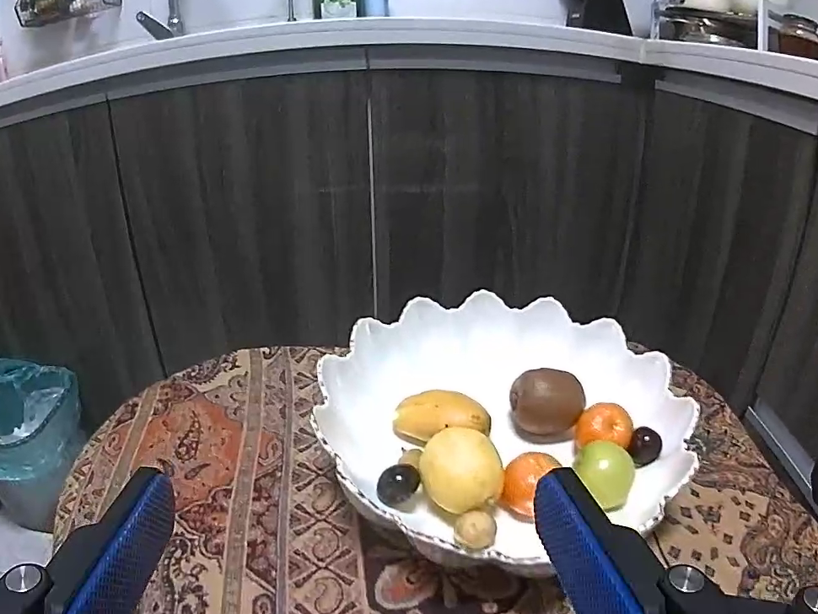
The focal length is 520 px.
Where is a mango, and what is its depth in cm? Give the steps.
Position in the image: (443, 413)
Edge pixels: (392, 421), (485, 409)
Size in the image = sqrt((485 - 392)^2 + (421 - 409)^2) = 94 px
Physical size ≈ 7.2 cm
Distance from the camera = focal length * physical size / size in the image = 520 * 7.2 / 94 = 39.8 cm
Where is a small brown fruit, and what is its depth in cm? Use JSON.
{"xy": [475, 527], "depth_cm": 29.5}
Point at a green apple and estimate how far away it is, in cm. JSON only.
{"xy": [605, 474], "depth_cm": 30.8}
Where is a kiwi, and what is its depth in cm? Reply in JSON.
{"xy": [546, 402], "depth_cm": 36.9}
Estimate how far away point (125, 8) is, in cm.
104.8
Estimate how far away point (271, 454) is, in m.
0.403
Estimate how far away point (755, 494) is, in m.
0.313
